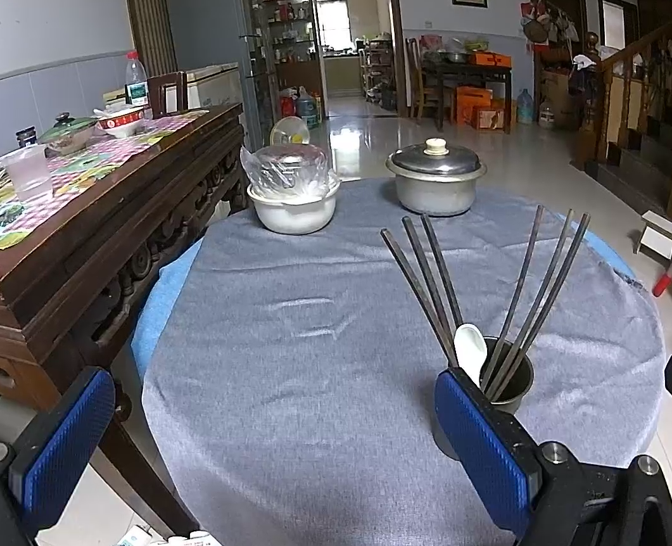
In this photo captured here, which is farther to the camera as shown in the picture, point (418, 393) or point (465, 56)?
point (465, 56)

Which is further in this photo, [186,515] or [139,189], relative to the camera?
[186,515]

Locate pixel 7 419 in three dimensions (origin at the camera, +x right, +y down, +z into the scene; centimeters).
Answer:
(-117.6, 56.9, 97.6)

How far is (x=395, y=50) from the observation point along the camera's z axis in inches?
165.43

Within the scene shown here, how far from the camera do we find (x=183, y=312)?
0.54 meters

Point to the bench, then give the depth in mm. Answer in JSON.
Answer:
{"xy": [304, 364], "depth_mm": 462}

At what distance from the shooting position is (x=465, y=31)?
12.873ft

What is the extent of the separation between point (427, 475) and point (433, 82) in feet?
14.86

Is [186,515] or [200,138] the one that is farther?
[200,138]

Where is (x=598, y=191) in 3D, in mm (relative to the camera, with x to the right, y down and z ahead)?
(2063, -585, 2453)

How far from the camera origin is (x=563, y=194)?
2384 mm

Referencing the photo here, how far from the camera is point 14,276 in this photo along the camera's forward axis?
288 millimetres

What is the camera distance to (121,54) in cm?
191.4

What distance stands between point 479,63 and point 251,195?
3.91m

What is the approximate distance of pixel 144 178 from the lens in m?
0.56

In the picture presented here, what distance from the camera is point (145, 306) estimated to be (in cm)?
55.3

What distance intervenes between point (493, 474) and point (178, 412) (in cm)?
39.3

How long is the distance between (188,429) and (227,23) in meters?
3.04
